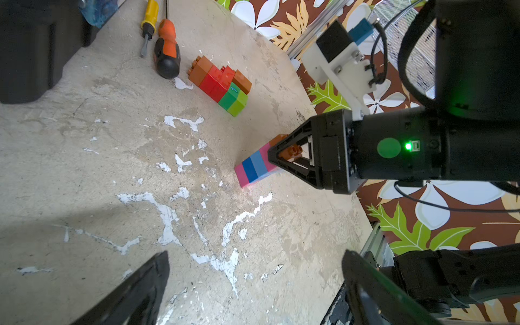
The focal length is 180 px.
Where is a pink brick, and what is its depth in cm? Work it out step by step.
Position in the image: (239, 168)
Endpoints: (237, 165), (245, 186)
Size in the image = √((245 − 237)² + (186 − 165)²) = 22 px
True size ≈ 3.2 cm
Distance = focal length × true size / size in the image = 180 × 3.2 / 22 = 26.2 cm
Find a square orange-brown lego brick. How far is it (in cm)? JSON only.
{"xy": [241, 80], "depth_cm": 34.3}
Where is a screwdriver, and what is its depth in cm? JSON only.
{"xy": [149, 22], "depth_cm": 26.3}
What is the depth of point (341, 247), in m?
0.402
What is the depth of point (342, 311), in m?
0.313
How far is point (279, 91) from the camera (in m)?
0.540
